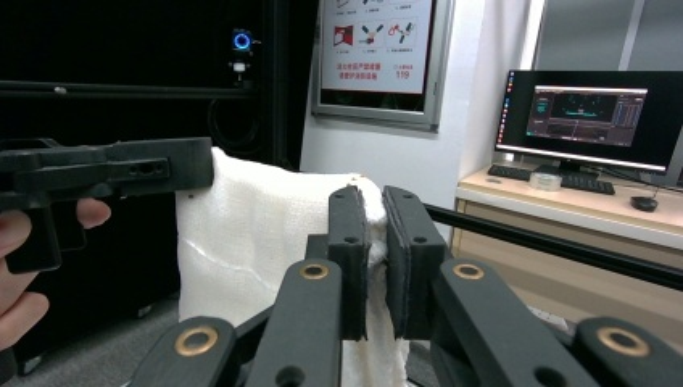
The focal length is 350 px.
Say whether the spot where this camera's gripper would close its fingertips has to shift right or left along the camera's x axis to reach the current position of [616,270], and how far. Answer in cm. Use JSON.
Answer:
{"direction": "right", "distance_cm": 63.2}

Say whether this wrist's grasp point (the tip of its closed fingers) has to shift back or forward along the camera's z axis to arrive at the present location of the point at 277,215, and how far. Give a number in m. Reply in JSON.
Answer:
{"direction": "forward", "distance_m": 0.026}

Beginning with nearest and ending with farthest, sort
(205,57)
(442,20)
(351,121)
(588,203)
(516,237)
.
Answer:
(516,237)
(588,203)
(442,20)
(205,57)
(351,121)

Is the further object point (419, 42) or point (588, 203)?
point (419, 42)

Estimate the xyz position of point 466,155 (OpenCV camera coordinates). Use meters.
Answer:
(0.478, -0.143, 1.332)

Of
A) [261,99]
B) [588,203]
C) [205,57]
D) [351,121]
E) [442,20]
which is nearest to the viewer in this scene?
[588,203]

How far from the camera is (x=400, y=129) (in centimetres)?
141.8

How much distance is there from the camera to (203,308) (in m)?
0.181

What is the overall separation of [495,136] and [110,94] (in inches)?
58.78

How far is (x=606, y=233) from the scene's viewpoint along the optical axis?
1.057 metres

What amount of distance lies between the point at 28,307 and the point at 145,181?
0.279 feet

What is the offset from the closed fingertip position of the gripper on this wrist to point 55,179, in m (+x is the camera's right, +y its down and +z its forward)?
(-0.116, -0.012, 0.018)

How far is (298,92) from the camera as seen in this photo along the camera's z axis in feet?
5.165

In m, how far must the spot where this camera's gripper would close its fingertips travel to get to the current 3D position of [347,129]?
1.497

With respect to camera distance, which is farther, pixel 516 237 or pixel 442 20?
pixel 442 20

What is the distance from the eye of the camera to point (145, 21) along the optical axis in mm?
1136

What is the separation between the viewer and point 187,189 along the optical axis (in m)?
0.164

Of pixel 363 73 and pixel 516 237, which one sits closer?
pixel 516 237

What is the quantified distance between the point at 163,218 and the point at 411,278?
5.455 feet

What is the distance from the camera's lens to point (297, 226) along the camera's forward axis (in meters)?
0.129

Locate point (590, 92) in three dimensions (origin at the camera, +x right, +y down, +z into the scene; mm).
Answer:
(965, -388, 1343)

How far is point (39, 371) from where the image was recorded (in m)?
1.300

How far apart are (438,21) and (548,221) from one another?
78.4 cm

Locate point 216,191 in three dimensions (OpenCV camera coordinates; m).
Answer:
(-0.060, -0.001, 0.168)

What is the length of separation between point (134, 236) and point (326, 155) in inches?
35.40

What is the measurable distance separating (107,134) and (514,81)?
62.32 inches

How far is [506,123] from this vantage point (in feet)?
5.107
